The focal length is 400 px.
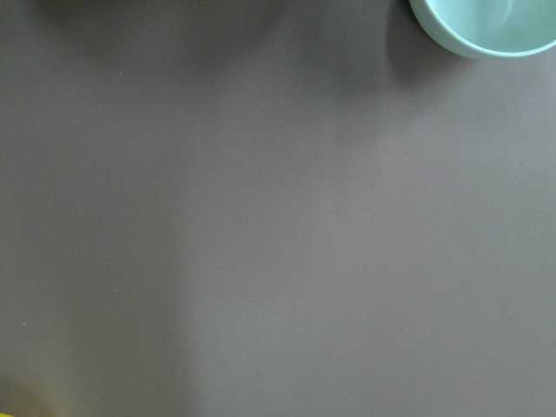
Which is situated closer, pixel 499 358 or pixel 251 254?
pixel 251 254

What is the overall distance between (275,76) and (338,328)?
20.9 centimetres

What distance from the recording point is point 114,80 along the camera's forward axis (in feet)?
0.99

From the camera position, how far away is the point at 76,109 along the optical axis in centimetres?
30.1

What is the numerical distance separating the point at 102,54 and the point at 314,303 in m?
0.25

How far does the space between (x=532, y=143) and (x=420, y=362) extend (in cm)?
20.7

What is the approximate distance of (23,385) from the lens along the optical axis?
0.31 meters

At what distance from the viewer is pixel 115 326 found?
0.31 m

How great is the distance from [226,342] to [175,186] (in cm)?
13.1

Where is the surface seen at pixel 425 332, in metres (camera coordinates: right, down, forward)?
(0.123, 0.105, 0.337)

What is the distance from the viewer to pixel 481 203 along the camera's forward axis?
335 mm

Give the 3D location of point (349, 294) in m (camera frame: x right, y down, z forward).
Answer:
(0.058, 0.072, 0.329)

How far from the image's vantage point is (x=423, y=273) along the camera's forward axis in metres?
0.33

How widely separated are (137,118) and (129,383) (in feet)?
0.68

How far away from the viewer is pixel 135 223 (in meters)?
0.31

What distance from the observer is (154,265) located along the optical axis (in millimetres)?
313

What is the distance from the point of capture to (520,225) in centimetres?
33.9

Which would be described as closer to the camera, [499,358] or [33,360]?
[33,360]

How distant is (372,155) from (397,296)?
0.388 ft

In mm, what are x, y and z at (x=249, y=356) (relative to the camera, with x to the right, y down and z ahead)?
(-24, 121, 324)

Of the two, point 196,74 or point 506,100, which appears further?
point 506,100
